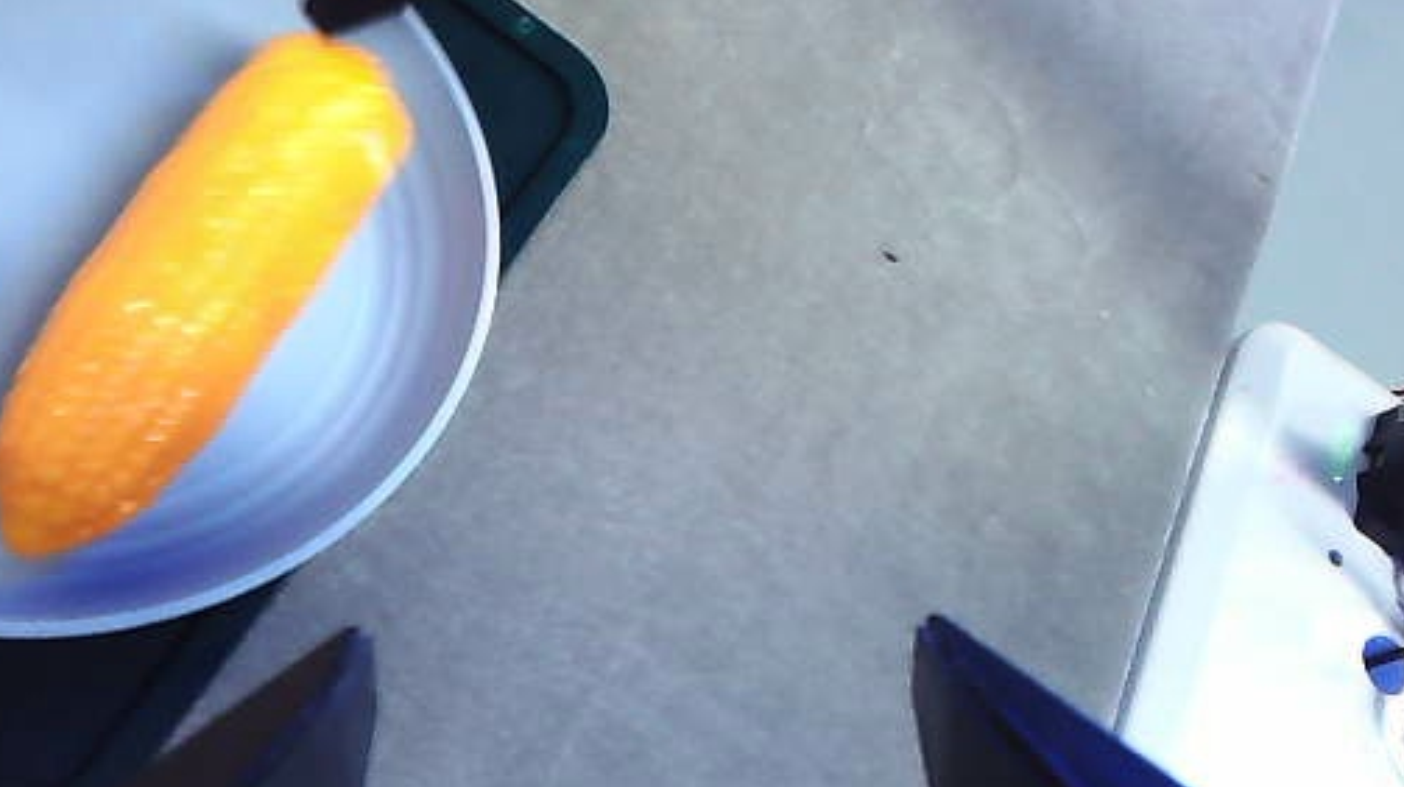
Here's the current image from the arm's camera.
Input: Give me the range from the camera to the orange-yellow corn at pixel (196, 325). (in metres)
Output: 0.285 metres.
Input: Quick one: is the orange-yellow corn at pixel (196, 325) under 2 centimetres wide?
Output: No.
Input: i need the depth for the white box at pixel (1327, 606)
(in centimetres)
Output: 43.7 centimetres.
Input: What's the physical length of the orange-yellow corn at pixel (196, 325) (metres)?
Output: 0.145 metres.
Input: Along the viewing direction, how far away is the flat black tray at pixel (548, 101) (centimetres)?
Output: 39.6 centimetres.
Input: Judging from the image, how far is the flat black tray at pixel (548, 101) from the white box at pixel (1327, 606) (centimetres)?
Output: 31.4 centimetres.
